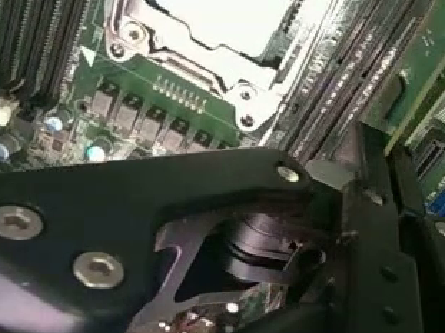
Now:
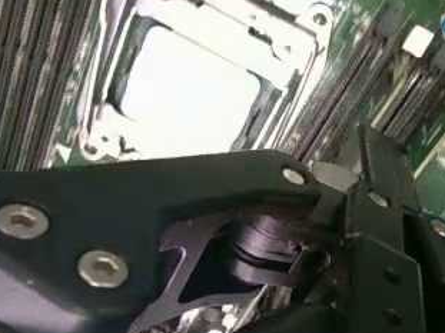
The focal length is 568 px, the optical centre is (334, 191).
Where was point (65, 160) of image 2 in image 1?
[89, 65]
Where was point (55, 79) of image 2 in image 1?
out of view
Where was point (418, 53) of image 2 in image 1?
out of view
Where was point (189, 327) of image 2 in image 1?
hidden
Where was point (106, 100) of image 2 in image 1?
out of view
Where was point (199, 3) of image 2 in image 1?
out of view
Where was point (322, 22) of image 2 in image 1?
out of view
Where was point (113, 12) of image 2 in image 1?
out of view
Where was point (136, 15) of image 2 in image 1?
out of view
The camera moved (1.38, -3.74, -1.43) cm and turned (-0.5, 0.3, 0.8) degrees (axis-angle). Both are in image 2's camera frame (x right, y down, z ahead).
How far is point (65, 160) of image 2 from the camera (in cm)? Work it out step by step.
Match in image 1: (89, 65)
Lens distortion: small
Corrected for the turn = (89, 65) rotated by (0.5, -0.3, -0.8) degrees = (83, 63)
Shift in y = 63 - 160 = -97 px
Pixels from centre = 63 - 191 = -128 px
Depth = (focal length × move down - pixels from centre × move ahead) / shift = (568 × (-3.74) - (-128) × (-1.43)) / (-97) = (-2124.32 - 183.04) / (-97) = -2307.36 / (-97) = 23.8 cm
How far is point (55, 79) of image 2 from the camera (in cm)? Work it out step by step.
Match in image 1: out of view, so can't triangulate
Depth ≈ 21.2 cm
